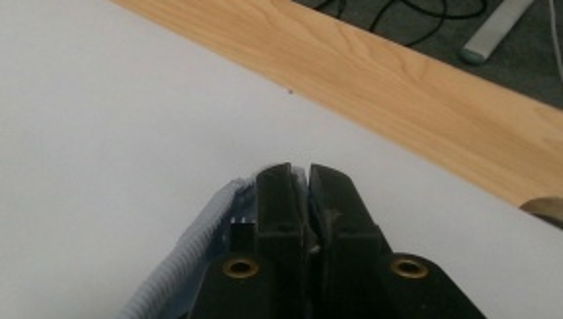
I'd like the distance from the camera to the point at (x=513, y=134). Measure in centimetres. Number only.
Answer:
24.9
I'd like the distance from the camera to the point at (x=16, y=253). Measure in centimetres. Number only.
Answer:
17.6
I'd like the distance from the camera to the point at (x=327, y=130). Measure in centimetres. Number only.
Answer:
22.2
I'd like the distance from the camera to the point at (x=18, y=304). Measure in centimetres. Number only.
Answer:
16.3
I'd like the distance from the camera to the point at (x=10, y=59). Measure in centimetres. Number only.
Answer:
25.4
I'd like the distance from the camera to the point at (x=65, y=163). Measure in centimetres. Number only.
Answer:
20.6
